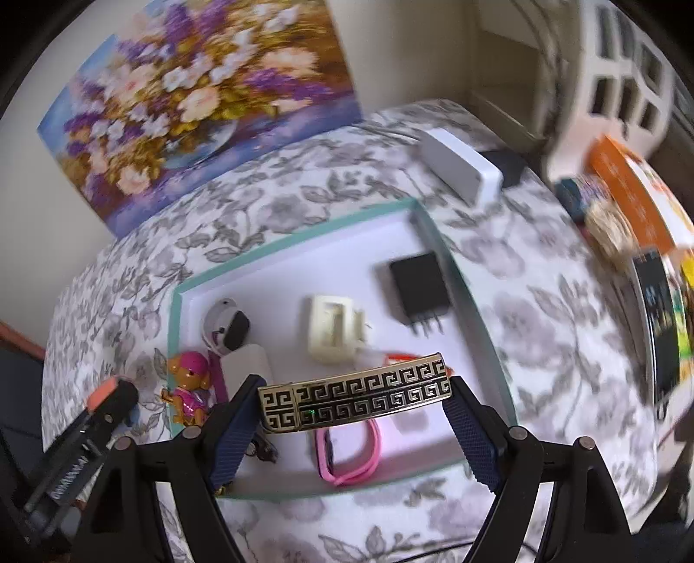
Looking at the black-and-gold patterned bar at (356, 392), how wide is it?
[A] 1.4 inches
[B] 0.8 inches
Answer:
[B] 0.8 inches
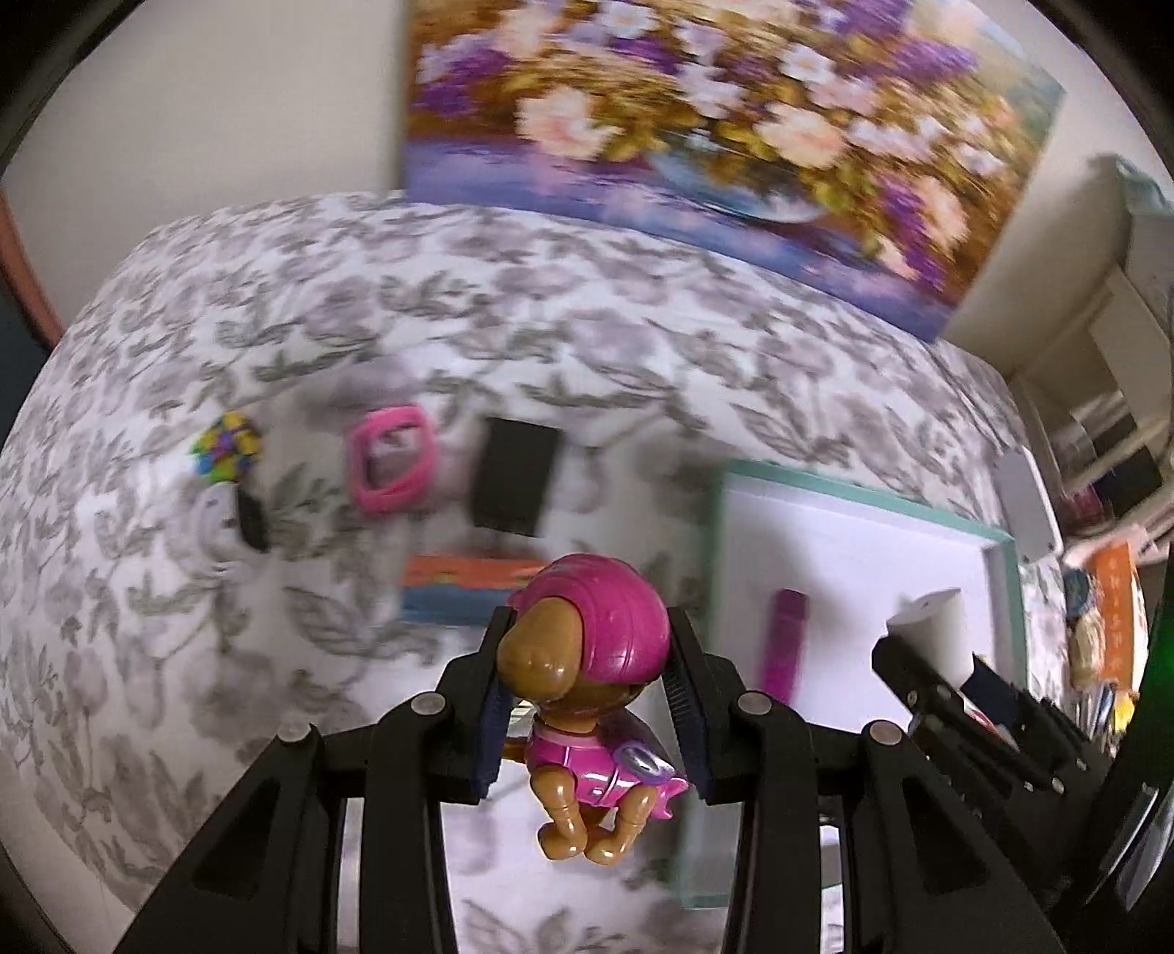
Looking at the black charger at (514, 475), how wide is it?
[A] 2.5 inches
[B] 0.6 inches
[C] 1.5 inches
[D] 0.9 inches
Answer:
[C] 1.5 inches
